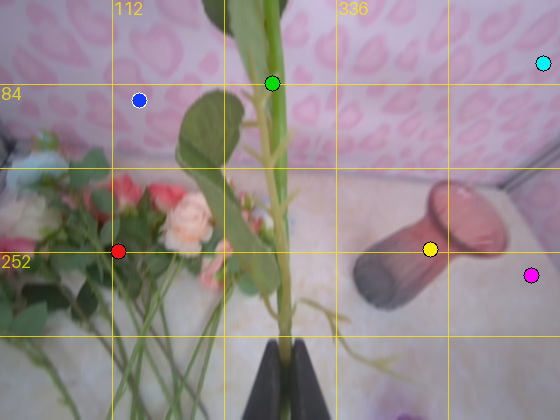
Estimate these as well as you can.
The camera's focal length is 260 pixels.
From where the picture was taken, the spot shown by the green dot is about 2.9 inches away.
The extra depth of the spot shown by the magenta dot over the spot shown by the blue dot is 4.4 inches.
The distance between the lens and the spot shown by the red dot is 14.7 inches.
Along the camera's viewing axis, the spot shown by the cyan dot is 18.1 inches out.
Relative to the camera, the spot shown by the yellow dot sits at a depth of 12.5 inches.
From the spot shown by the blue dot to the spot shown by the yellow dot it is 20.0 inches.
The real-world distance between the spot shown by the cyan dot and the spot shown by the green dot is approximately 25.8 inches.
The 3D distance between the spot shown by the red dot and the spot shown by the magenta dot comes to 32.3 inches.
